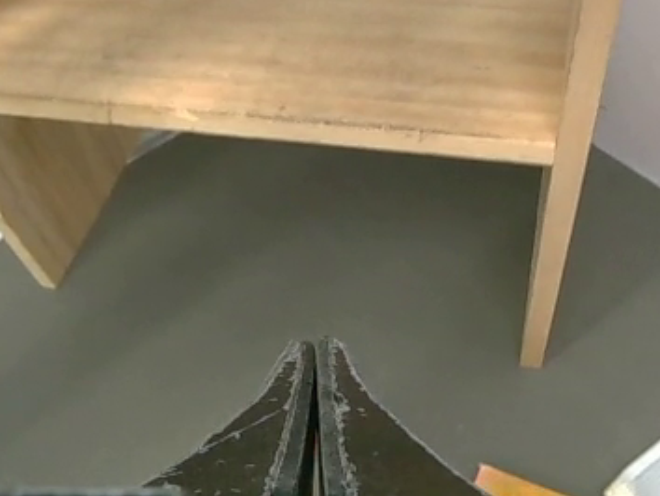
Prompt: Give the 3D distance separating point x=390, y=194 and point x=541, y=101.
Response: 26.6 centimeters

Prompt: Work out how far point x=226, y=99 is from point x=586, y=286.
Response: 30.6 centimeters

Prompt: In this picture, how far from the camera is point x=541, y=101?
Response: 35.6 centimeters

